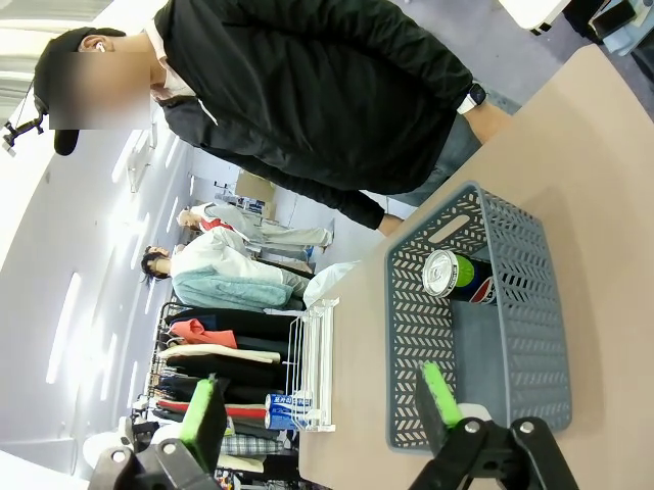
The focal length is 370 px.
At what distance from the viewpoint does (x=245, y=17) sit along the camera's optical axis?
0.52 meters

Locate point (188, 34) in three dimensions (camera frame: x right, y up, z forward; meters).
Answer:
(-0.227, 0.380, 0.531)

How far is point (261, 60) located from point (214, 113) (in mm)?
135

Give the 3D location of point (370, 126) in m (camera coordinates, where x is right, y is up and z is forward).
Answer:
(0.088, 0.235, 0.641)

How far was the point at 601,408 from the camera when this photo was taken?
30.2 centimetres

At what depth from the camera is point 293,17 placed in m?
0.52

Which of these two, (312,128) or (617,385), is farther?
(312,128)

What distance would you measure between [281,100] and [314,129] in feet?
0.26

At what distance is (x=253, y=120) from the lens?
2.062 feet

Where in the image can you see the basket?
(409, 315)

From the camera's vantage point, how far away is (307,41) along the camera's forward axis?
0.56m

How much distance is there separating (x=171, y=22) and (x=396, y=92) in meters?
0.42

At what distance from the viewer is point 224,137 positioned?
0.68 meters

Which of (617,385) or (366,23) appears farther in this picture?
(366,23)

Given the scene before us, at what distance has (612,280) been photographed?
0.33 m

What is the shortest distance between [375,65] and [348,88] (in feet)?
0.21

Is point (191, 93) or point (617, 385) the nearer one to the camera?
point (617, 385)

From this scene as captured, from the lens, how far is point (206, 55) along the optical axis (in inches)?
21.77
